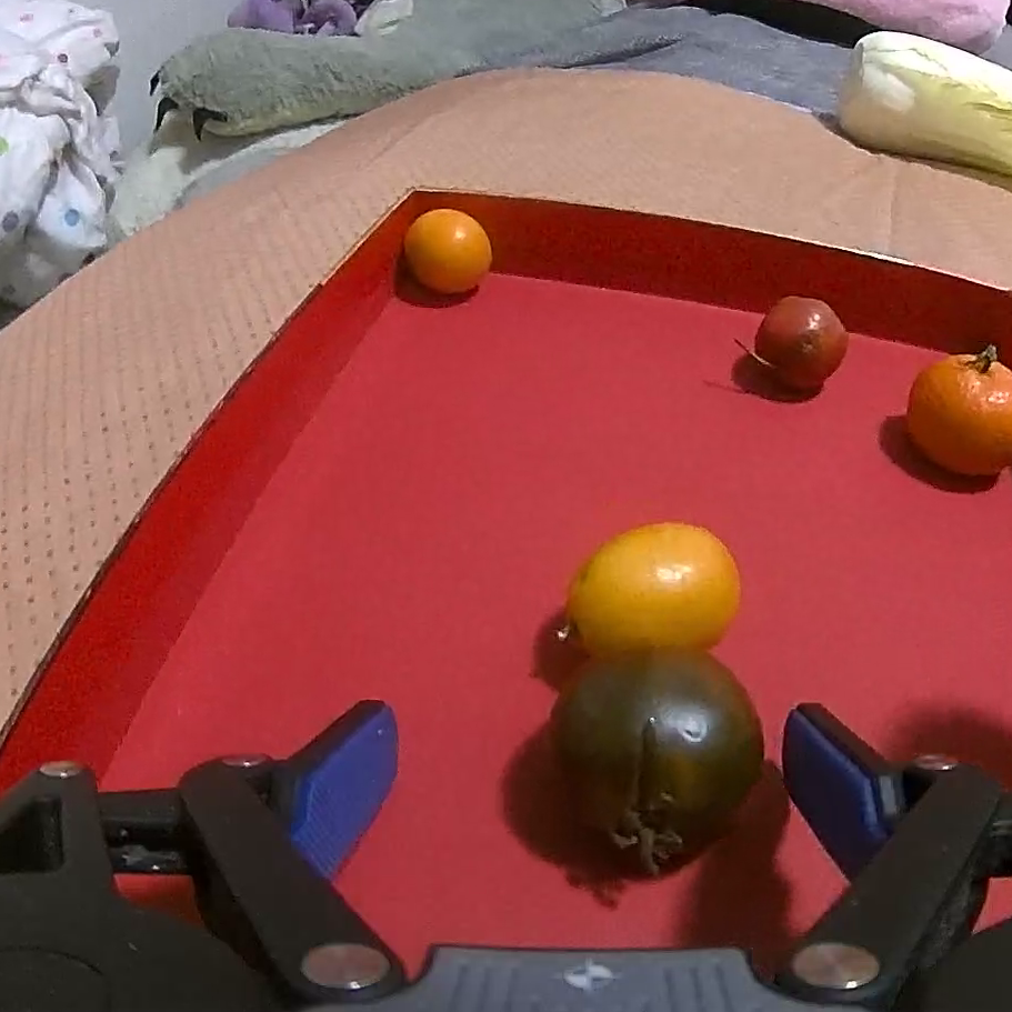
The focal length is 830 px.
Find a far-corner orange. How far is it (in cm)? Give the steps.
Position in the image: (447, 251)
Opposite edges: (402, 247), (492, 259)
Apparent span = √((492 − 402)² + (259 − 247)²) = 91 px
Actual span ≈ 3.3 cm
Distance from the camera = focal length × actual span / apparent span = 830 × 3.3 / 91 = 30.1 cm
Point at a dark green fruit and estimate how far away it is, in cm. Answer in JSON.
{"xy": [655, 757], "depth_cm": 13.7}
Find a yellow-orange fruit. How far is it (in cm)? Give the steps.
Position in the image: (655, 590)
Opposite edges: (569, 591), (741, 585)
Apparent span = √((741 − 569)² + (591 − 585)²) = 172 px
Actual span ≈ 3.8 cm
Distance from the camera = focal length × actual span / apparent span = 830 × 3.8 / 172 = 18.3 cm
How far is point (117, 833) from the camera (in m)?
0.085
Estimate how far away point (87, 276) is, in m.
0.316
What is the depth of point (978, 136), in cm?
43.8
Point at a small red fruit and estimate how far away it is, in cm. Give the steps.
Position in the image: (802, 342)
Opposite edges: (766, 312), (834, 371)
Apparent span = √((834 − 766)² + (371 − 312)²) = 90 px
Actual span ≈ 3.0 cm
Distance from the camera = focal length × actual span / apparent span = 830 × 3.0 / 90 = 27.7 cm
